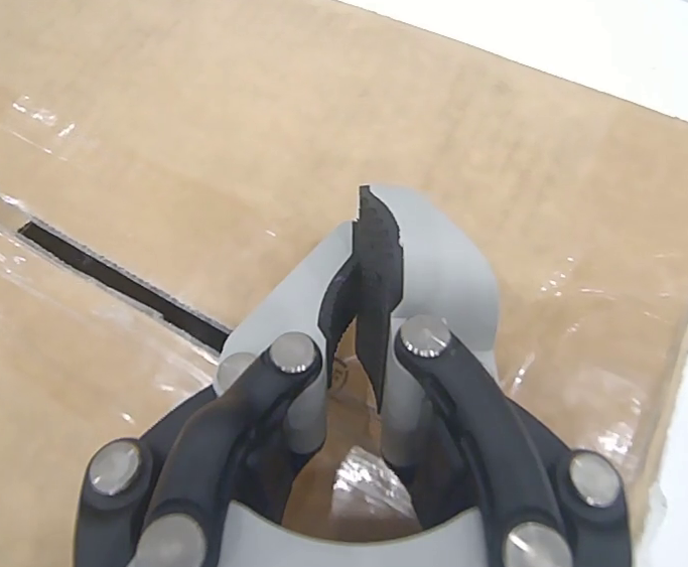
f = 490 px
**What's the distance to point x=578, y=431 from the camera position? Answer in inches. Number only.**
4.6

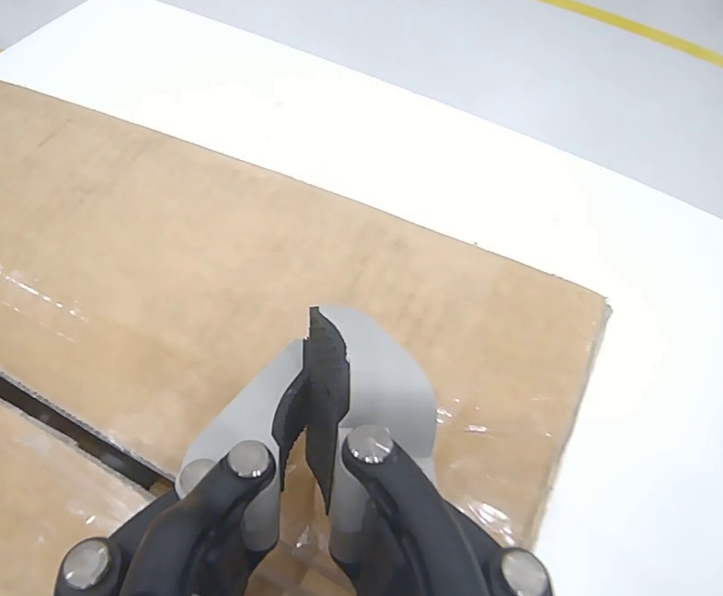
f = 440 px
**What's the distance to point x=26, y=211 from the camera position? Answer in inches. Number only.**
6.5

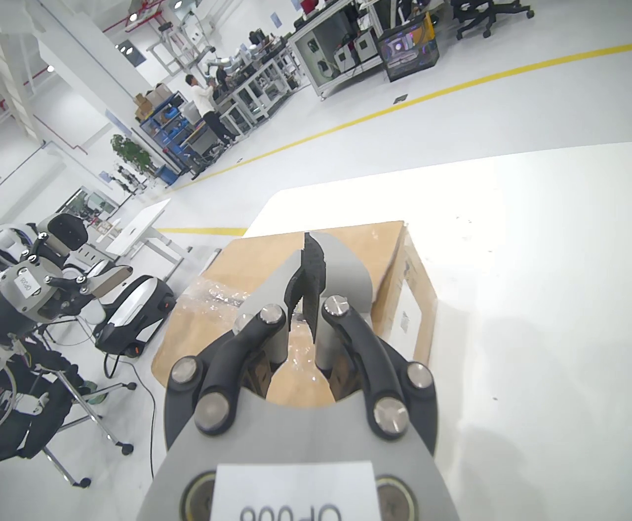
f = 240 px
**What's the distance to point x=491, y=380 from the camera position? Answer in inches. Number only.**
9.6

